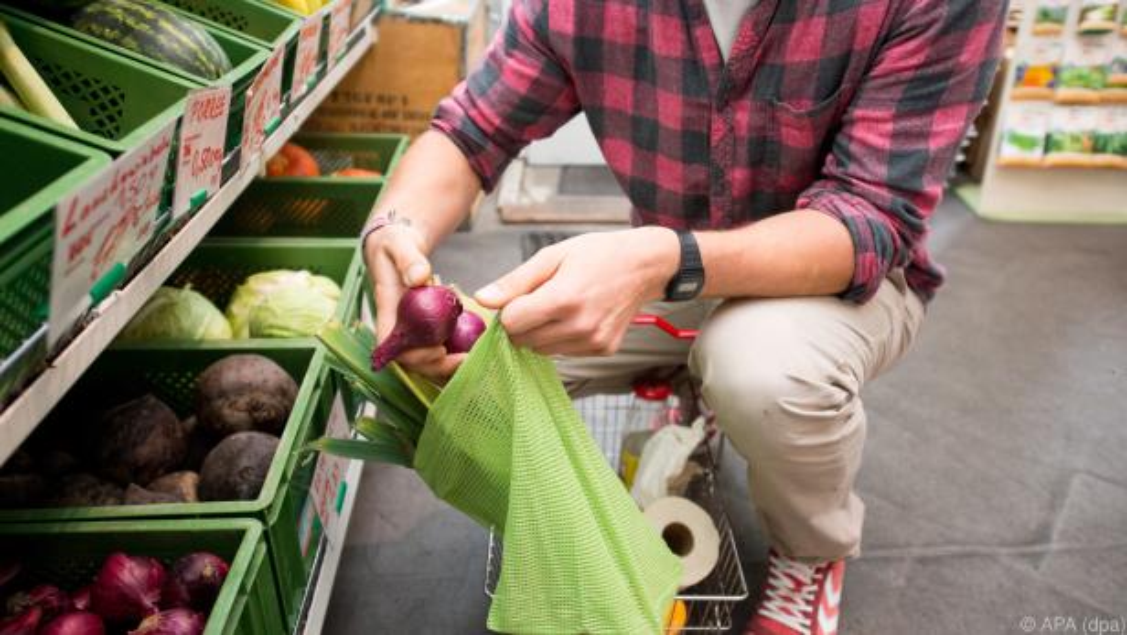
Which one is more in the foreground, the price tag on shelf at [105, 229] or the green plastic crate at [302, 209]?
price tag on shelf

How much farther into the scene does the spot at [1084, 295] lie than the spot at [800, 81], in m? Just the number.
1.35

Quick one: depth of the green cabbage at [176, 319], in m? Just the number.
1.77

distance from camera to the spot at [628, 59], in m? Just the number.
1.62

